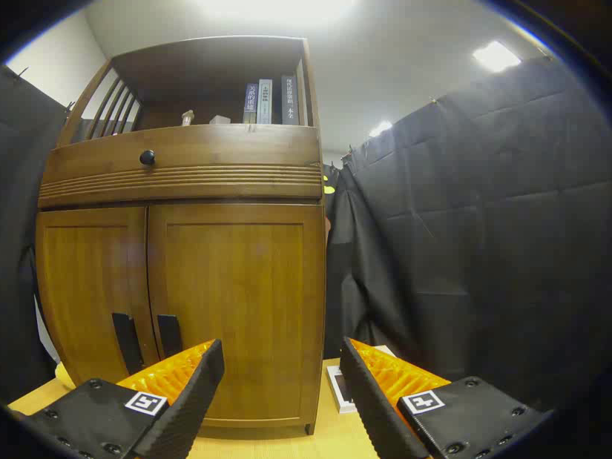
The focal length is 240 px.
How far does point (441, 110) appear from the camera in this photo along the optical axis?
2.594 ft

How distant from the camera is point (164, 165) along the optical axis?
314 mm

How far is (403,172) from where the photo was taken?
101.2cm

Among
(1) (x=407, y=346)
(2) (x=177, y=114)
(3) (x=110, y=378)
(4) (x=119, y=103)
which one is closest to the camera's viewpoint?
(3) (x=110, y=378)

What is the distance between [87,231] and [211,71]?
2.146 ft

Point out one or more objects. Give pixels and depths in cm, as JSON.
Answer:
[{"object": "round knob", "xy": [146, 158], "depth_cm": 29.4}, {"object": "brown wooden shoe cabinet", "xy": [184, 179], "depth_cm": 31.9}, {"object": "dark vertical handle", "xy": [125, 342], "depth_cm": 26.2}]

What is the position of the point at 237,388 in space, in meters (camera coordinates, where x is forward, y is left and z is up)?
(0.310, 0.111, -0.312)

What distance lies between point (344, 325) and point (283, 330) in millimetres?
967

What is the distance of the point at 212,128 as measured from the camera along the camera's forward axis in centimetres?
33.8

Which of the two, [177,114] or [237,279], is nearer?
[237,279]

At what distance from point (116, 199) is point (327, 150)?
1663 mm

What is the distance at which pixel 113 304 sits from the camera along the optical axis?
0.897 ft

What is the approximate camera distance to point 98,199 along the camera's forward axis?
0.916ft

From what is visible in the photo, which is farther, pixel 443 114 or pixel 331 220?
pixel 331 220

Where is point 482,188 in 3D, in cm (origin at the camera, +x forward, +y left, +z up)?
(64.9, -62.0, 17.0)

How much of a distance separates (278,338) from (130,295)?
251 millimetres

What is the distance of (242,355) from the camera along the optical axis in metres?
0.316

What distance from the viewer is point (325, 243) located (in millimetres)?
355
